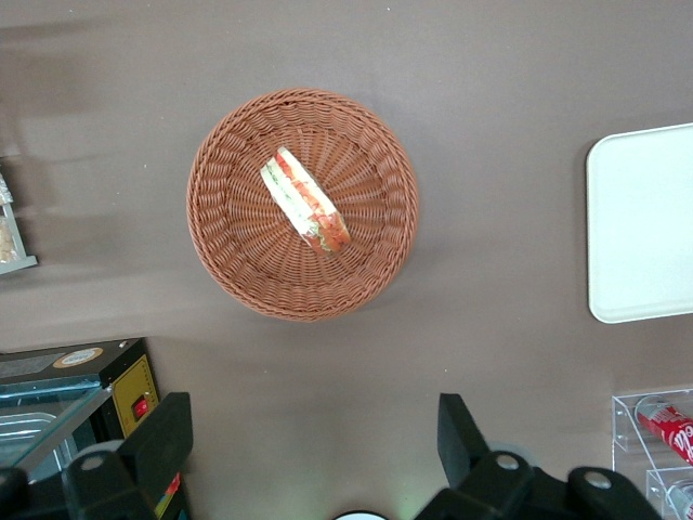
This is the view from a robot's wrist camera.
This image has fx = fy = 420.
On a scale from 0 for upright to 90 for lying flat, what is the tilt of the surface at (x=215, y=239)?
30 degrees

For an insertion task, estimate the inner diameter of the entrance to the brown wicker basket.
27 cm

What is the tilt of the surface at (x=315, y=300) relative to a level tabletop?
54 degrees

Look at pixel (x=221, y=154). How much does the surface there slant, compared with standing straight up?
27 degrees

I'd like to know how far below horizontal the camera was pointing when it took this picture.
77 degrees

